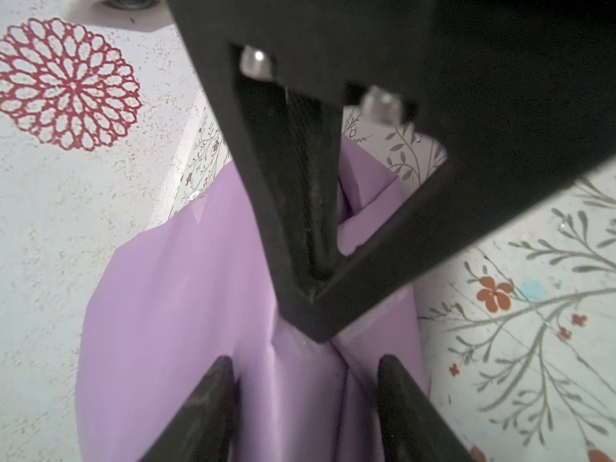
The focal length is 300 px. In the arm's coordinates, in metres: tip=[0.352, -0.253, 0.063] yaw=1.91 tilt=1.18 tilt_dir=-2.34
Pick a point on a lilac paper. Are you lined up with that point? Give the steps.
Lilac paper: at (181, 306)
Spot straight below the gripper: (307, 373)
Offset right in the picture ≈ -0.067 m
Offset up in the picture ≈ 0.027 m
Picture right, in the arm's axes = (cos(yaw), sin(yaw)) = (cos(1.91), sin(1.91)) = (-0.333, 0.943)
Picture up, in the arm's axes = (-sin(yaw), cos(yaw)) = (-0.943, -0.333)
Move = offset right × picture right + offset up × picture up = -0.067 × (-0.333, 0.943) + 0.027 × (-0.943, -0.333) = (-0.003, -0.072) m
New position = tip + move = (0.352, -0.253) + (-0.003, -0.072) = (0.349, -0.325) m
Length of the move = √((-0.003)² + (-0.072)²) = 0.072 m
Lined up (within 0.02 m)? 0.072 ≥ 0.02, so no
